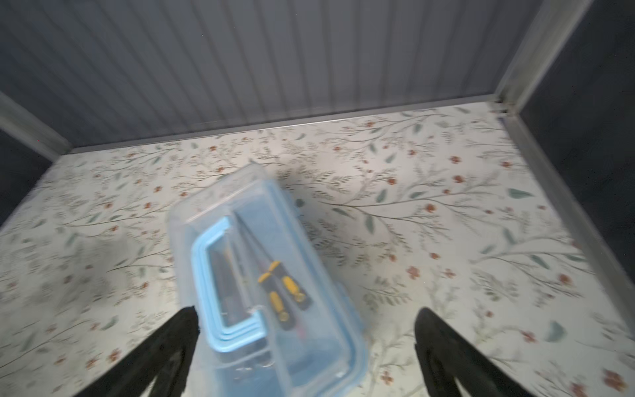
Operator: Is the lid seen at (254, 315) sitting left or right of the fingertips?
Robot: left
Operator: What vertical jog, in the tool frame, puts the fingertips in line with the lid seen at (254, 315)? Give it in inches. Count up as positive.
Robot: -3.9
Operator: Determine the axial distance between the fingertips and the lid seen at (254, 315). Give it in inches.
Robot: 2.9
